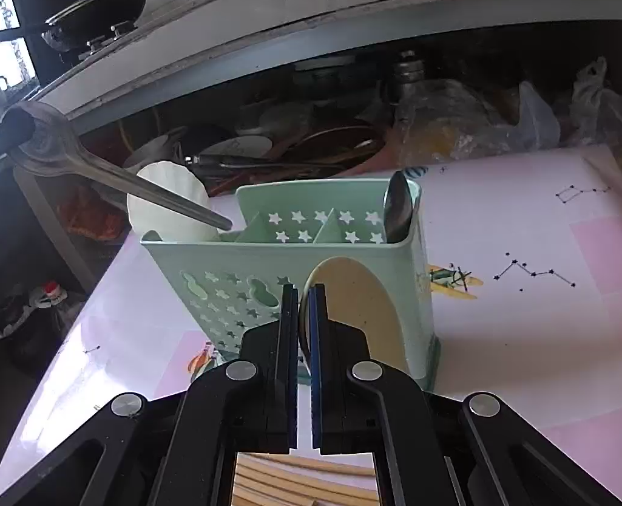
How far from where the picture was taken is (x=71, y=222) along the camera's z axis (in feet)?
2.893

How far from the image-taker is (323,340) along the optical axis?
9.6 cm

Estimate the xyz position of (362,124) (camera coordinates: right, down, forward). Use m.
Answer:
(0.107, -0.261, 0.728)

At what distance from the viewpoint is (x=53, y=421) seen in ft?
0.985

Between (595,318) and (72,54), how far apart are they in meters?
1.049

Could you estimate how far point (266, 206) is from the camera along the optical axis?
10.38 inches

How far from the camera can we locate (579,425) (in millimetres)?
179

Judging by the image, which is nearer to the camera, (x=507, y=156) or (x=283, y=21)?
(x=283, y=21)

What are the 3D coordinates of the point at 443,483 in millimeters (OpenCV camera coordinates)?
(22, 39, 51)

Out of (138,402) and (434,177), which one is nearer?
(138,402)

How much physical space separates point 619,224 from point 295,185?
32.5 cm

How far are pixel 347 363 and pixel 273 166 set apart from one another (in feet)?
1.898

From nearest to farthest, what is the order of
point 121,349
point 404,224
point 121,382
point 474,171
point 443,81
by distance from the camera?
point 404,224
point 121,382
point 121,349
point 474,171
point 443,81

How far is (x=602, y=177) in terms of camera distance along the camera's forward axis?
34.3cm

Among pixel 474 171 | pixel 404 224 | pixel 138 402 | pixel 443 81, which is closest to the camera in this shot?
pixel 138 402

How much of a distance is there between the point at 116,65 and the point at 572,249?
611mm

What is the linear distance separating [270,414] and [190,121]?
3.968 feet

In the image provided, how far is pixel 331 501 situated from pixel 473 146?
0.476m

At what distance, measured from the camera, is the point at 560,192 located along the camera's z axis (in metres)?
0.348

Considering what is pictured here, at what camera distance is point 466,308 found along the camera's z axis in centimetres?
29.2

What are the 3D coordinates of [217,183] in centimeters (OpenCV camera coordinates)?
(-17.6, -12.9, 67.6)

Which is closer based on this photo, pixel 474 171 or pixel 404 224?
pixel 404 224

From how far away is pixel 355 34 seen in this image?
14.74 inches
